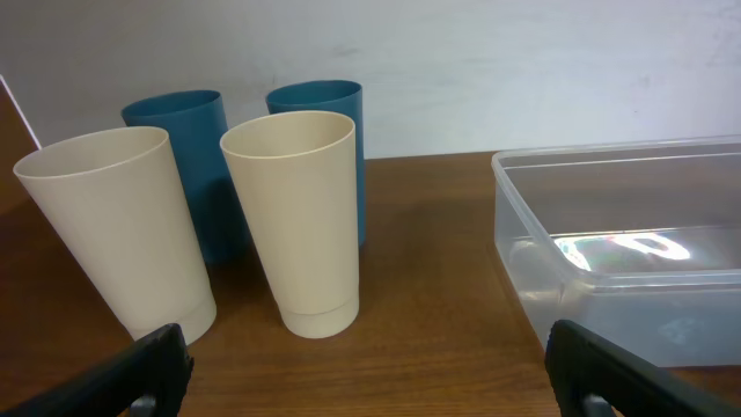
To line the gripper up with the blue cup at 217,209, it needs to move 15.6 centimetres left.
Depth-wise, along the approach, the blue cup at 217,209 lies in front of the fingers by 26.8 centimetres.
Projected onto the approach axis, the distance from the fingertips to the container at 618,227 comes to 27.5 centimetres.
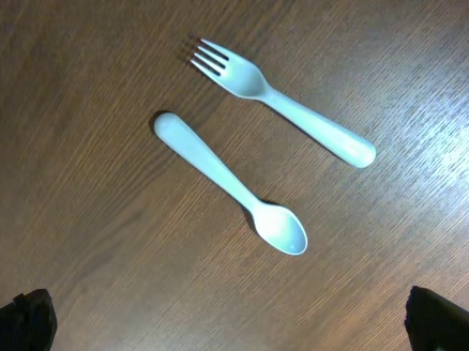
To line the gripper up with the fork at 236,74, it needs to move 0.9 centimetres right.
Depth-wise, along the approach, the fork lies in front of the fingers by 18.9 centimetres.
